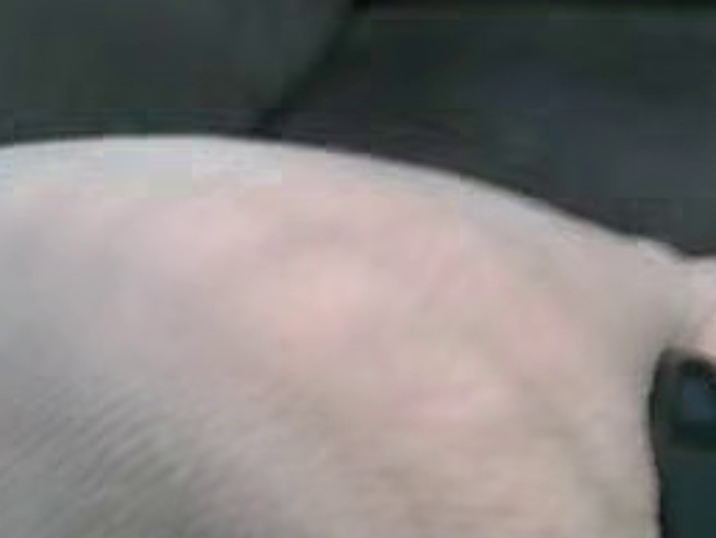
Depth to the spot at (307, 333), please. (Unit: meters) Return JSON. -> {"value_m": 0.061}
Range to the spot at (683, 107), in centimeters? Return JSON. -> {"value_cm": 77.5}
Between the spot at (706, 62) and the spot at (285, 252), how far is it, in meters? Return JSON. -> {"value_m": 0.815}
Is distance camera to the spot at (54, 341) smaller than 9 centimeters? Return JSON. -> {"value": true}
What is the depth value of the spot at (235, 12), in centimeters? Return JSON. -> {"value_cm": 82.8}
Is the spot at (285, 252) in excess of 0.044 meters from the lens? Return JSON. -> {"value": true}
